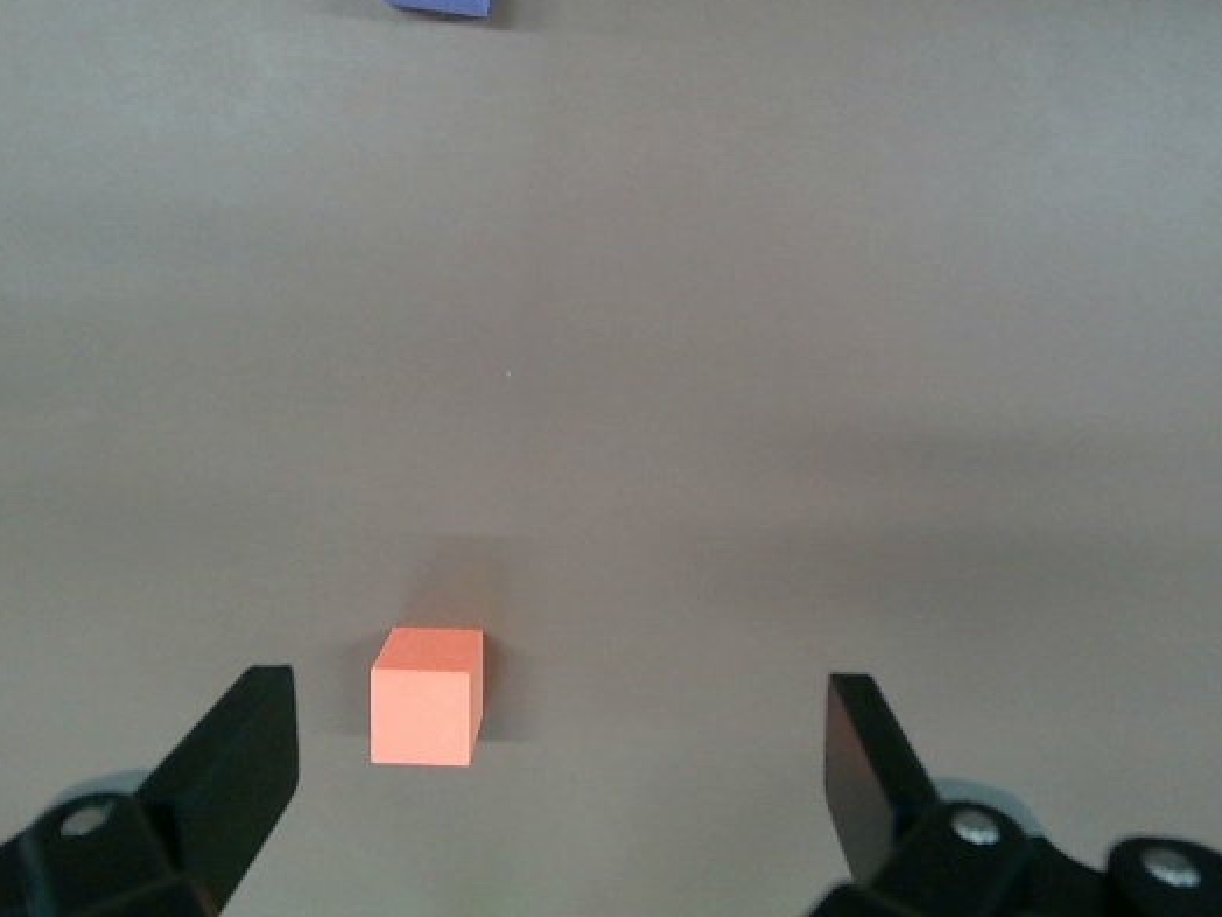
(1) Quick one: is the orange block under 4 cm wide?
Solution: no
